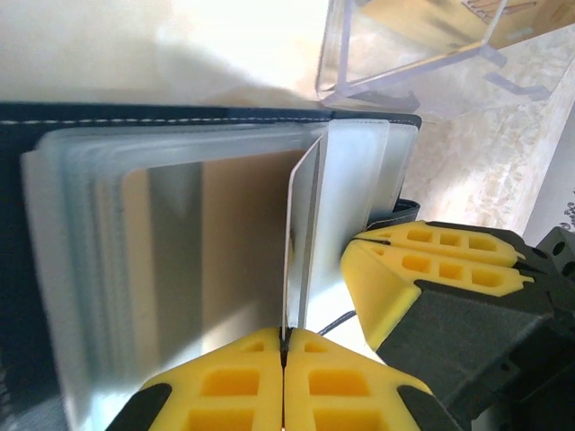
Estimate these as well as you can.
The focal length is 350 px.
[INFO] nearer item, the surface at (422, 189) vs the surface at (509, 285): the surface at (509, 285)
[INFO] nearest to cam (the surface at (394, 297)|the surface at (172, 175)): the surface at (172, 175)
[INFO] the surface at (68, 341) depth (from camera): 7.1 cm
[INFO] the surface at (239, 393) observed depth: 7.1 cm
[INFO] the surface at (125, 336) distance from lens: 8.0 cm
